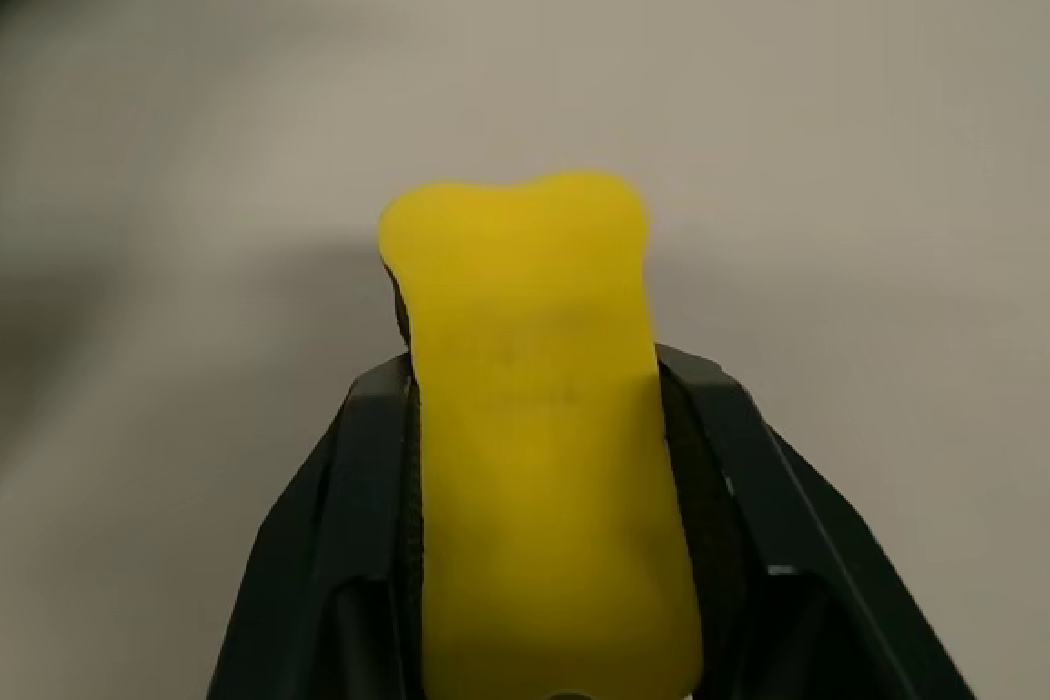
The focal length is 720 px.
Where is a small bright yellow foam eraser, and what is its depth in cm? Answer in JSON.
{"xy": [559, 582], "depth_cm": 7.5}
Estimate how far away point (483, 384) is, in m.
0.086
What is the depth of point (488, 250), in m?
0.095
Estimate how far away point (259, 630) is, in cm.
5.8
